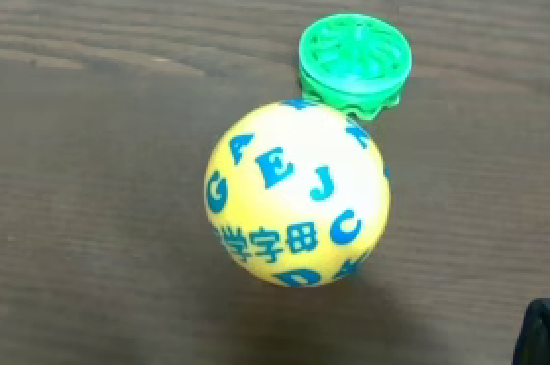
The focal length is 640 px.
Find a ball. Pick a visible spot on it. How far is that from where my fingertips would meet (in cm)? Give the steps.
Where the fingertips would meet: pixel (194, 334), depth ≈ 9.5 cm
Ball: pixel (295, 173), depth ≈ 20.0 cm
Forward = object depth − fingertip depth = 20.0 − 9.5 = 10.5 cm
Right of the fingertips ≈ 3.1 cm
Down from the fingertips ≈ -1.3 cm
Straight-line distance = √(forward² + right² + down²) = √(10.5² + 3.1² + (-1.3)²) = 11.0 cm
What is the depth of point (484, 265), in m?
0.244
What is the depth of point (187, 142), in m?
0.290
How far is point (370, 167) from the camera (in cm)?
20.7
